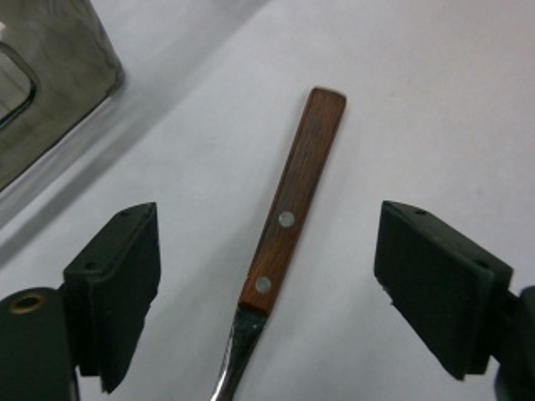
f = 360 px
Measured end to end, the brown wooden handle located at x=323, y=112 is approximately 10 cm.
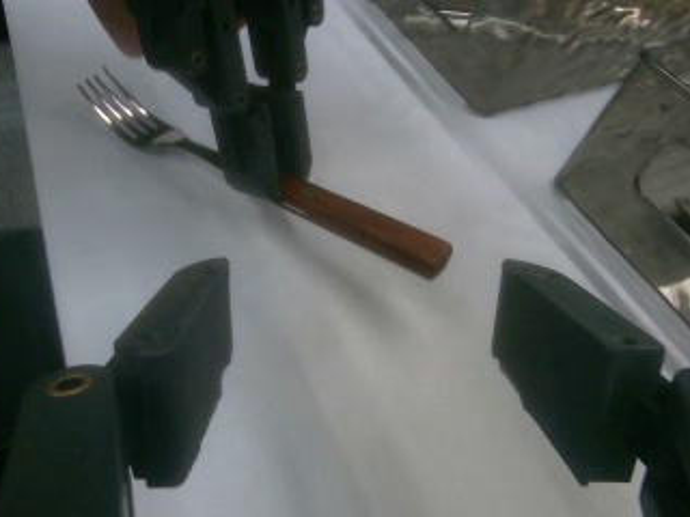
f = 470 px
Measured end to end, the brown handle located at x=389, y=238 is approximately 7 cm.
